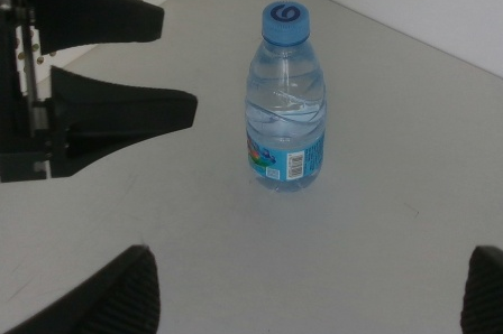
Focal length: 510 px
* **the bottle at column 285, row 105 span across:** 0.058 meters
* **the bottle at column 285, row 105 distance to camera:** 0.363 meters
